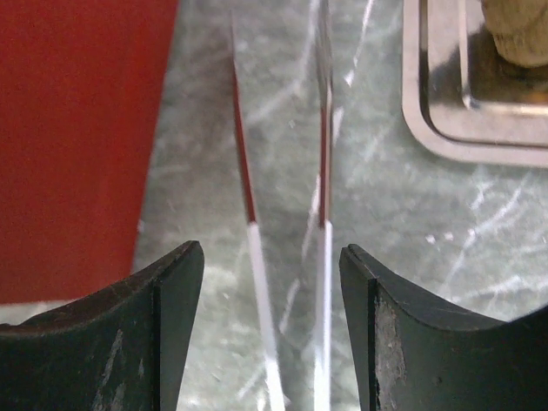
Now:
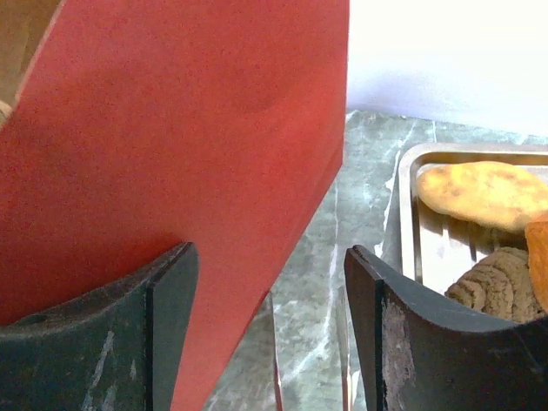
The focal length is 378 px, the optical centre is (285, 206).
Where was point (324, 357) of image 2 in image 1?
[300, 96]
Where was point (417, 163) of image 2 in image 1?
out of view
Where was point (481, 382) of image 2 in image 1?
on the gripper
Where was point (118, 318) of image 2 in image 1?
on the gripper
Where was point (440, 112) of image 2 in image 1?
out of view
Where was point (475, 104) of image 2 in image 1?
out of view
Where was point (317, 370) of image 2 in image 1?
[290, 109]
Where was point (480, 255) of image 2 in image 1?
out of view
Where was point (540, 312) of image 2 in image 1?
out of view
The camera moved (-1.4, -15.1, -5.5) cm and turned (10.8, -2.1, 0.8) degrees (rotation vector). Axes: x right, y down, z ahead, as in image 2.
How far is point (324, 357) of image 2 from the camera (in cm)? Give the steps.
Same point in image 1: (300, 96)
Lens distortion: small
With the camera's turn undone = (300, 96) rotated by (-10.8, 2.1, -0.8) degrees = (312, 170)
Shift in y = 170 − 357 = -187 px
Pixels from centre = 170 − 206 = -36 px
Depth = (focal length × move down − pixels from centre × move ahead) / shift = (378 × (-15.1) − (-36) × (-5.5)) / (-187) = (-5707.8 − 198) / (-187) = -5905.8 / (-187) = 31.6 cm
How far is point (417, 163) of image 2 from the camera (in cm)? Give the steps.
Same point in image 1: out of view, so can't triangulate
Depth by eye ≈ 38.6 cm
